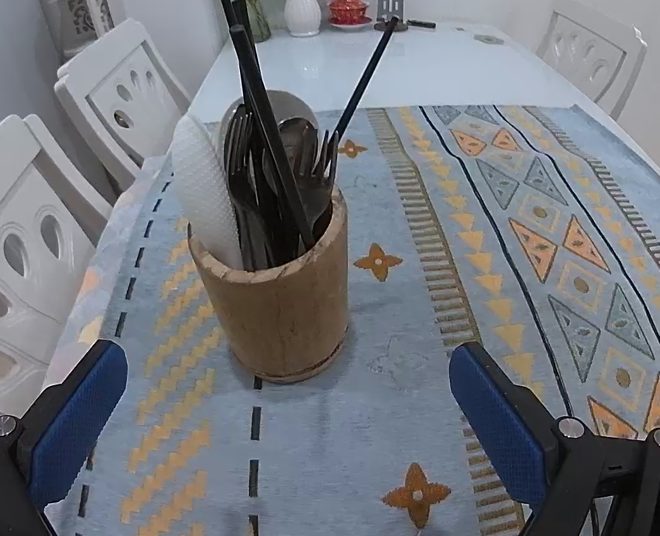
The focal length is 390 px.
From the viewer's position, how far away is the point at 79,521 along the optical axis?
0.179 metres

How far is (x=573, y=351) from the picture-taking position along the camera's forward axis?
0.256m

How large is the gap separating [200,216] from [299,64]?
0.629 m

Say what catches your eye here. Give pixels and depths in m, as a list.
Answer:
- white rice paddle (203, 189): 0.173 m
- white vase (302, 9): 0.765 m
- patterned blue cloth (415, 379): 0.256 m
- red lidded cup (348, 7): 0.780 m
- bamboo utensil holder (280, 303): 0.191 m

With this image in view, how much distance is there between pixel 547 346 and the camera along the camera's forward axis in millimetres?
262

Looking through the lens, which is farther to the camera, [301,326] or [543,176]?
[543,176]

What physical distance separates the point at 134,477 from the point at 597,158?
0.601 metres

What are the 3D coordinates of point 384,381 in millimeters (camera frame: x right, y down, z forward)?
(38, 77, 256)

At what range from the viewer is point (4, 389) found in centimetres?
24.2

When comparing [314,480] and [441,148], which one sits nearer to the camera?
[314,480]

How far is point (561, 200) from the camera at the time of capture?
1.208ft

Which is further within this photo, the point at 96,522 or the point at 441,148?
the point at 441,148

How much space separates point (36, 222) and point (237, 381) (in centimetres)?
27.8

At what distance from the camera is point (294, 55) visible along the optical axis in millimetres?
728

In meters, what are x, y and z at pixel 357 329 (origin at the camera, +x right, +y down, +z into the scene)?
(0.021, 0.046, 0.286)

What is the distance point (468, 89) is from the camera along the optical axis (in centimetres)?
57.4

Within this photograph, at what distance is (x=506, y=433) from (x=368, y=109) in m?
0.522

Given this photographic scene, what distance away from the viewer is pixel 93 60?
45.1cm
